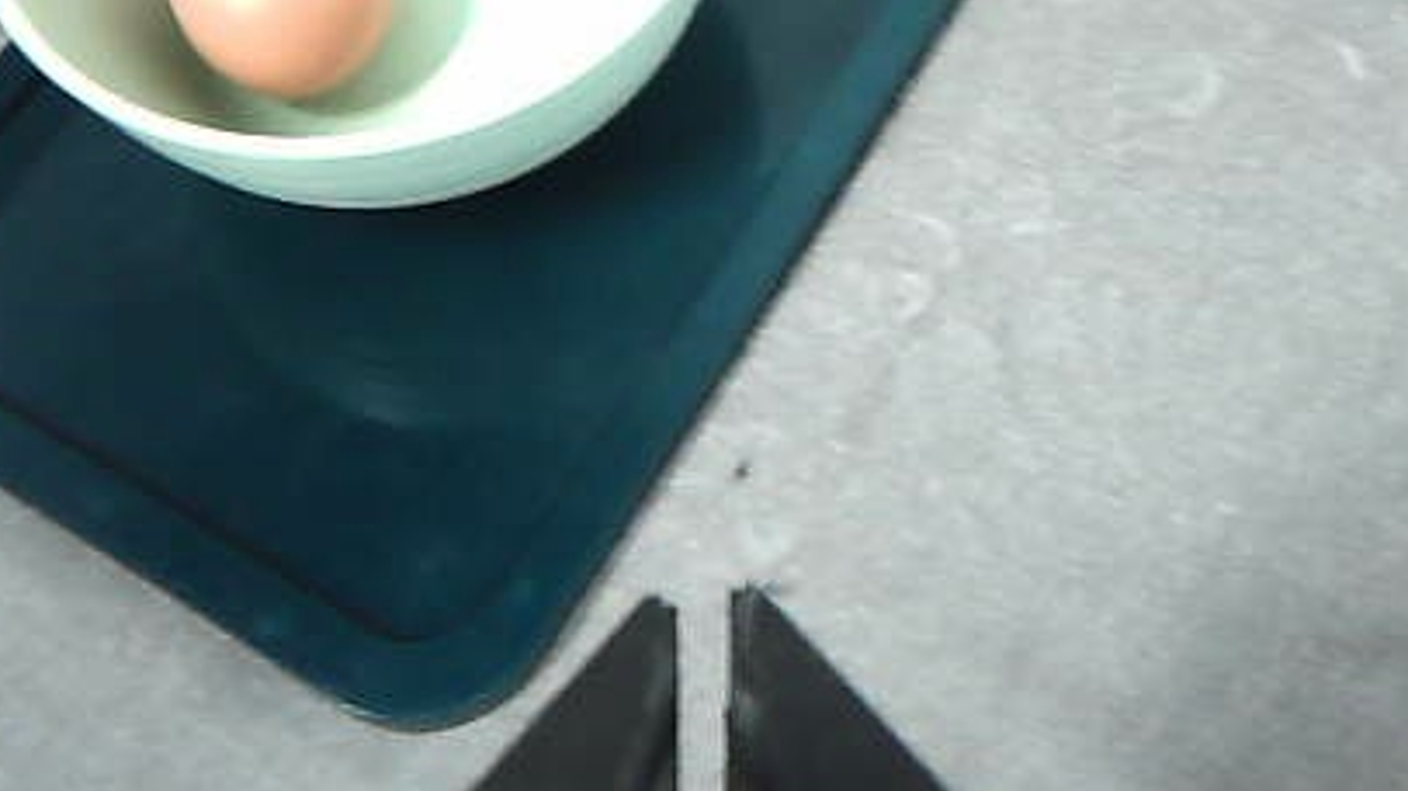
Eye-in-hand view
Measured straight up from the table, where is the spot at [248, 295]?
Its height is 0.000 m.

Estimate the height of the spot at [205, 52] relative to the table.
Its height is 0.032 m.

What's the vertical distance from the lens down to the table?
It's 0.265 m up.

